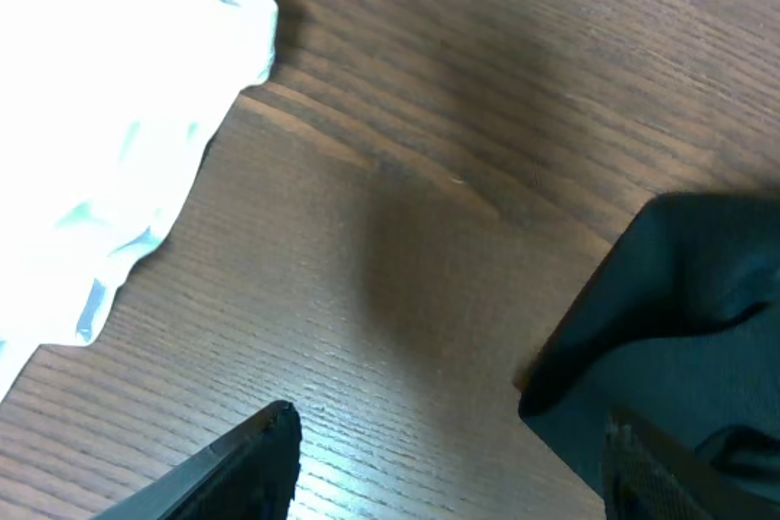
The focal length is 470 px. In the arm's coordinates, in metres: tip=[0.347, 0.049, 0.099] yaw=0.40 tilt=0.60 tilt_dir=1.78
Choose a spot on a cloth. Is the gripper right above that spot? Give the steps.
Cloth: pixel (117, 77)
Going straight down, the gripper lands at: (410, 370)
Offset right in the picture ≈ -0.115 m
Offset up in the picture ≈ 0.113 m
Picture right, in the arm's axes = (cos(yaw), sin(yaw)) = (cos(0.40), sin(0.40)) = (0.921, 0.389)
Picture up, in the arm's axes = (-sin(yaw), cos(yaw)) = (-0.389, 0.921)
Move = offset right × picture right + offset up × picture up = -0.115 × (0.921, 0.389) + 0.113 × (-0.389, 0.921) = (-0.150, 0.059) m
New position = tip + move = (0.347, 0.049) + (-0.150, 0.059) = (0.197, 0.108) m
Distance to move = √((-0.150)² + 0.059²) = 0.161 m
Lined up (within 0.02 m)? 0.161 ≥ 0.02, so no
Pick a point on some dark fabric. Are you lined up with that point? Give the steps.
Dark fabric: pixel (727, 332)
Going straight down, the gripper lands at: (410, 370)
Offset right in the picture ≈ 0.147 m
Offset up in the picture ≈ 0.016 m
Picture right, in the arm's axes = (cos(yaw), sin(yaw)) = (cos(0.40), sin(0.40)) = (0.921, 0.389)
Picture up, in the arm's axes = (-sin(yaw), cos(yaw)) = (-0.389, 0.921)
Move = offset right × picture right + offset up × picture up = 0.147 × (0.921, 0.389) + 0.016 × (-0.389, 0.921) = (0.129, 0.072) m
New position = tip + move = (0.347, 0.049) + (0.129, 0.072) = (0.476, 0.121) m
Distance to move = √(0.129² + 0.072²) = 0.148 m
Lined up (within 0.02 m)? 0.148 ≥ 0.02, so no
